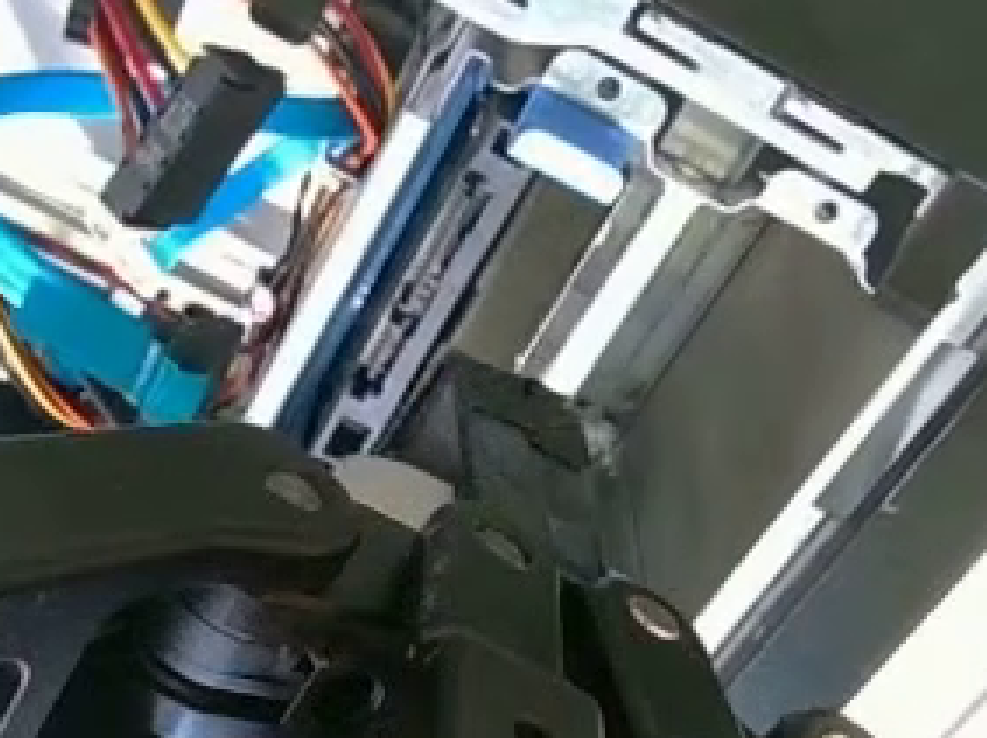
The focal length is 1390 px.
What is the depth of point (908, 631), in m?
0.213
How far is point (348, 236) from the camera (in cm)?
21.5
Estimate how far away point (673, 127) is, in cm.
19.6
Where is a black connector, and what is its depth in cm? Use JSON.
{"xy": [166, 183], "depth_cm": 17.0}
